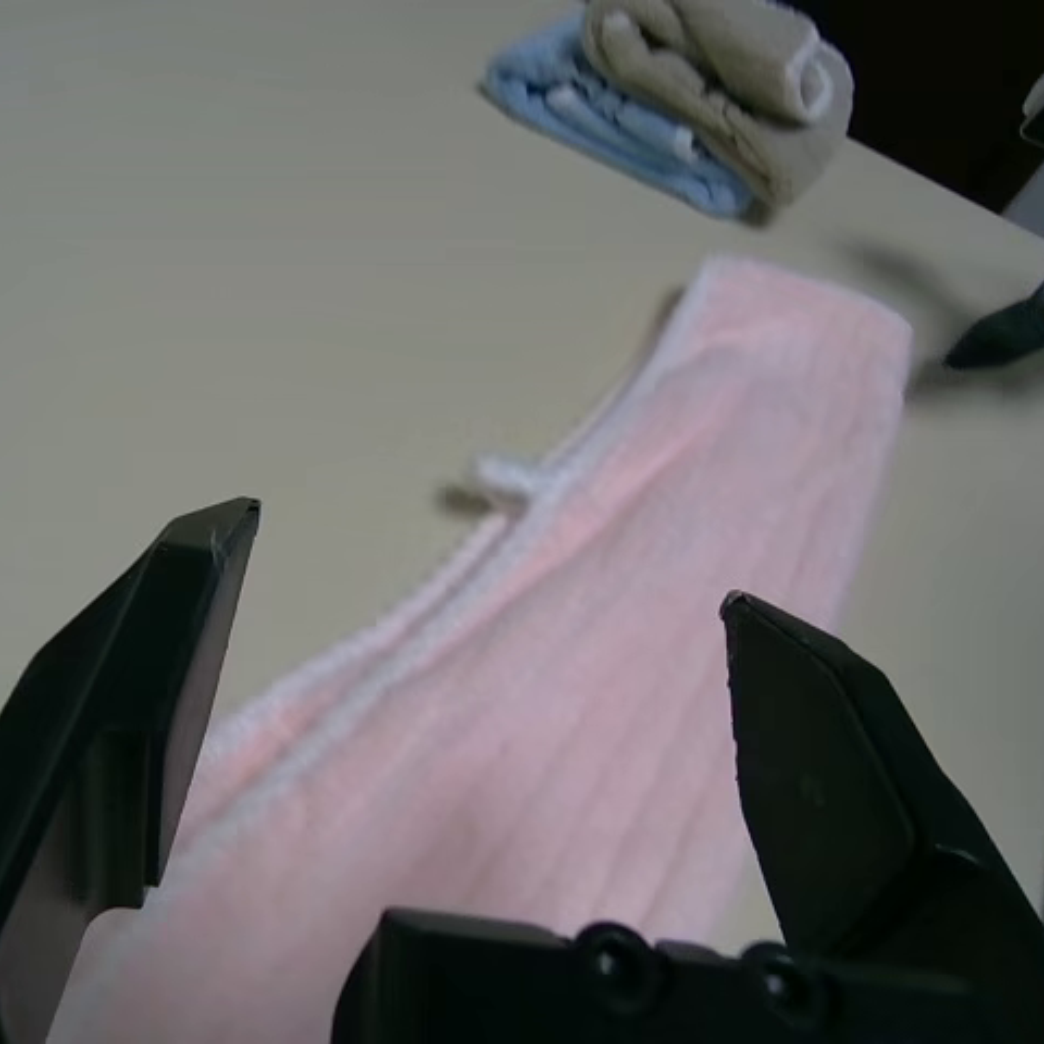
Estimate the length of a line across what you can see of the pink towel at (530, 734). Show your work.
Actual size: about 12.9 cm
Edges: (401, 604), (714, 919)
Size in the image = sqrt((714 - 401)^2 + (919 - 604)^2) = 444 px
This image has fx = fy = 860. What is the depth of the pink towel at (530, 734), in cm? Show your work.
Depth = focal length * actual size / size in the image = 860 * 12.9 / 444 = 25.0 cm
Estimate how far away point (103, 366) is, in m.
0.33
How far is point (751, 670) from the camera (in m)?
0.12
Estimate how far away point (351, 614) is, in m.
0.28
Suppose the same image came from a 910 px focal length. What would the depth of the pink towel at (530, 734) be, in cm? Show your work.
Depth = focal length * actual size / size in the image = 910 * 12.9 / 444 = 26.4 cm
